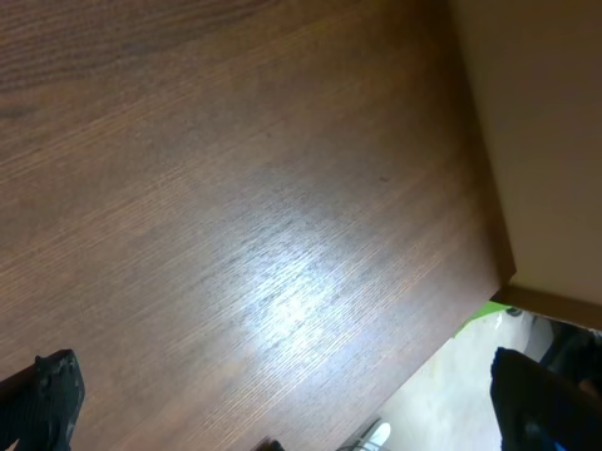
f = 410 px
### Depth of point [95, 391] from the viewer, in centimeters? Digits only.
27.0

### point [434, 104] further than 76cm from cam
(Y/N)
N

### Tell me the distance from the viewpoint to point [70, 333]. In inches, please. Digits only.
10.1

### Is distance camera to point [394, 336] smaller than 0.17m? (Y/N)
N

